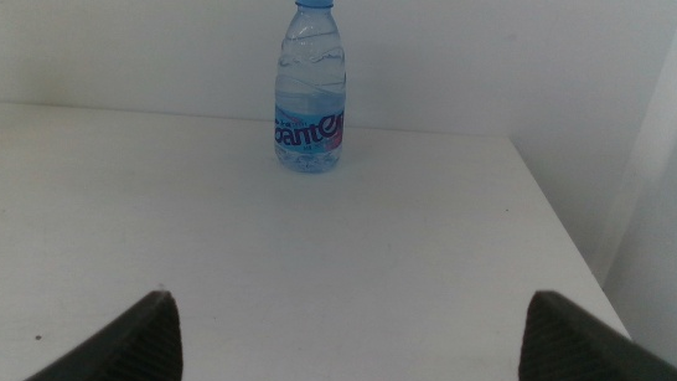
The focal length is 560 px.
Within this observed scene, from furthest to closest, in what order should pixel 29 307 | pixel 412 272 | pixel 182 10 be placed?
pixel 182 10
pixel 412 272
pixel 29 307

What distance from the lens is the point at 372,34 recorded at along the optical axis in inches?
23.42

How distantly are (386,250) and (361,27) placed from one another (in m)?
0.267

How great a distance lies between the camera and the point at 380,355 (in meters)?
0.340

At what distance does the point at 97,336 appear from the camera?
0.310 feet

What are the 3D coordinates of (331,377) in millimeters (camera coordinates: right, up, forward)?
(-4, -106, 320)

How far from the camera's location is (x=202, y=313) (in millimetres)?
356

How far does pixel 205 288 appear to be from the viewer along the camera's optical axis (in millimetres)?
377

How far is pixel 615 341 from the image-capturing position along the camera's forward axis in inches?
3.69

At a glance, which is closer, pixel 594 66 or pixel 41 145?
pixel 41 145

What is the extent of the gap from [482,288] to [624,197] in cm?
37.2

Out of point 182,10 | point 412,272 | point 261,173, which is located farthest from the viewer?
point 182,10

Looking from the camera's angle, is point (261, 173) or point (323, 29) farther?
point (261, 173)

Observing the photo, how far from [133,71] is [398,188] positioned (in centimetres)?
31.9

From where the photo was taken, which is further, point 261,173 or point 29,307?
point 261,173

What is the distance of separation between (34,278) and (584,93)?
0.570 metres

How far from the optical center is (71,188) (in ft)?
1.556

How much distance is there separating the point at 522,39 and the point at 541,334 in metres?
0.550

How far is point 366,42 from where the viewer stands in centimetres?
59.9

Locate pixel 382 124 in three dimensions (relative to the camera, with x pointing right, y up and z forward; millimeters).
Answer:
(51, 76, 649)

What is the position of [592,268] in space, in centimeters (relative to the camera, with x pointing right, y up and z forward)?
(32.9, -10.2, 74.8)

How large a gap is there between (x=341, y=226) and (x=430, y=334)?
0.435 feet

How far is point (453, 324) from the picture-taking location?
0.370 meters
